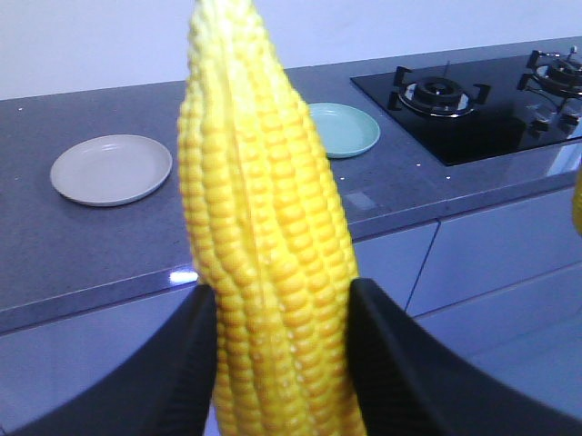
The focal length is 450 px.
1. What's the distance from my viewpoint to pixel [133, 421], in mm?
61
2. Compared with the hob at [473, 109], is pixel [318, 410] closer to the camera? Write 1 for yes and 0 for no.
1
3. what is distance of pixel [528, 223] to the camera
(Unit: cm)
96.0
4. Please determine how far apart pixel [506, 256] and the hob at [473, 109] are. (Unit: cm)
34.6
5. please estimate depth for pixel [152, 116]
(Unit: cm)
96.0
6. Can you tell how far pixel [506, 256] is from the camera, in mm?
1017
